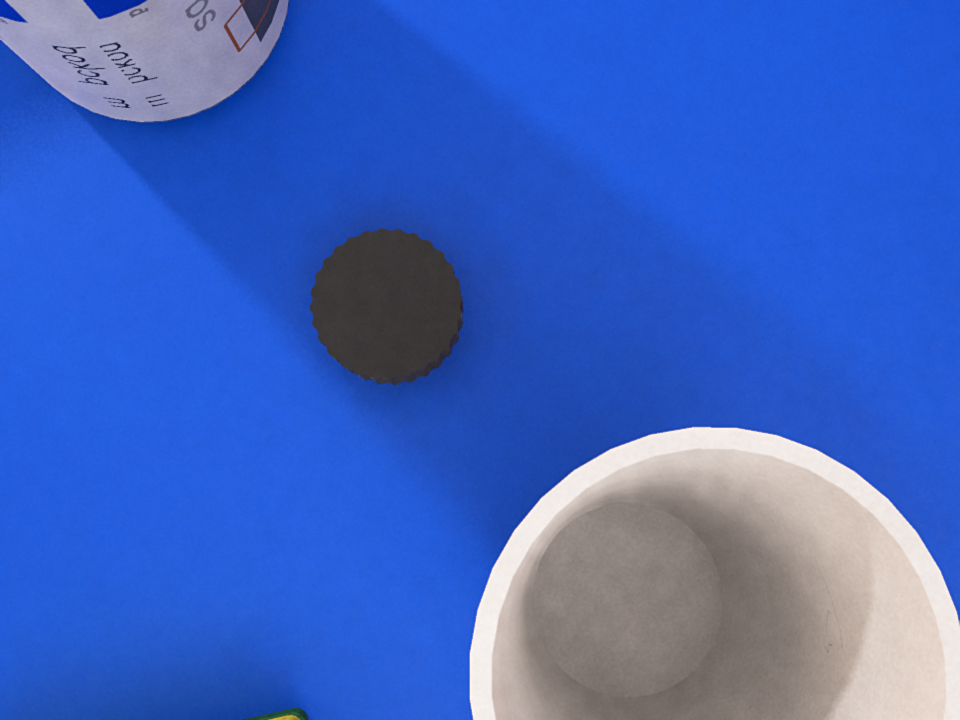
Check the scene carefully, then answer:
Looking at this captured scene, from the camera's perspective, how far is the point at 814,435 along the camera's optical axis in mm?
237

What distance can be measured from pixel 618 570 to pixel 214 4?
0.483 feet

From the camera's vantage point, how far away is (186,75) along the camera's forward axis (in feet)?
0.726

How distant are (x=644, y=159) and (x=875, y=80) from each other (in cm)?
5.9

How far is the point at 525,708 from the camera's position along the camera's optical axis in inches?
6.81

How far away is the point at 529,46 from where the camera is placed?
0.248 meters

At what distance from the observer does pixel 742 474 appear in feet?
0.540

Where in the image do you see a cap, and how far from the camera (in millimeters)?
[387, 306], 225 millimeters

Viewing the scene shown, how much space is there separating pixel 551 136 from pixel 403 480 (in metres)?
0.089

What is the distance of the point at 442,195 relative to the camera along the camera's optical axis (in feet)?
0.799

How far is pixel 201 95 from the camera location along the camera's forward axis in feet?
0.765

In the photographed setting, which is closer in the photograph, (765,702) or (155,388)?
(765,702)

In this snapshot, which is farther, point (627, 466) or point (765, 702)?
point (765, 702)

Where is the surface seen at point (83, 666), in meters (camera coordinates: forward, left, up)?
(0.232, 0.090, -0.069)

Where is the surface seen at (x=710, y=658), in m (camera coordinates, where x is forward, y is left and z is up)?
(0.225, -0.051, -0.066)

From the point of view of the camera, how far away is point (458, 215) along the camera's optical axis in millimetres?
243

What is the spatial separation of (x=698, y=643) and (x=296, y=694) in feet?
0.298
